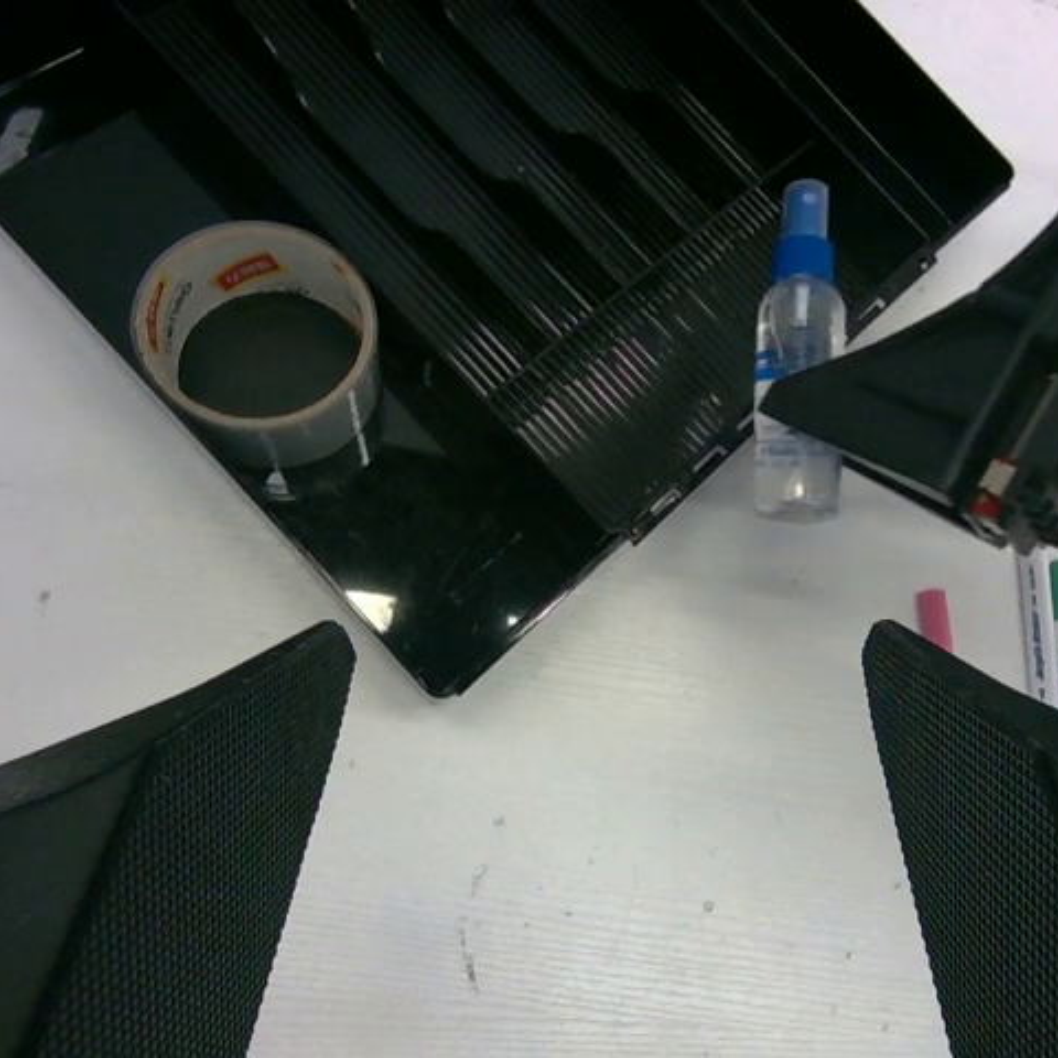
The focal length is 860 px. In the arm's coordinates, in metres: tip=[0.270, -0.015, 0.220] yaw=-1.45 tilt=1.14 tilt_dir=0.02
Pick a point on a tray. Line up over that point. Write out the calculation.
Tray: pixel (455, 543)
Spot straight below the gripper: (499, 743)
Offset right in the picture ≈ -0.022 m
Offset up in the picture ≈ 0.080 m
Picture right, in the arm's axes = (cos(yaw), sin(yaw)) = (cos(-1.45), sin(-1.45)) = (0.121, -0.993)
Picture up, in the arm's axes = (-sin(yaw), cos(yaw)) = (0.993, 0.121)
Move = offset right × picture right + offset up × picture up = -0.022 × (0.121, -0.993) + 0.080 × (0.993, 0.121) = (0.077, 0.032) m
Target = tip + move = (0.270, -0.015) + (0.077, 0.032) = (0.347, 0.017) m
Length of the move = √(0.077² + 0.032²) = 0.083 m
Lined up before the move (within 0.02 m)? 0.083 ≥ 0.02, so no
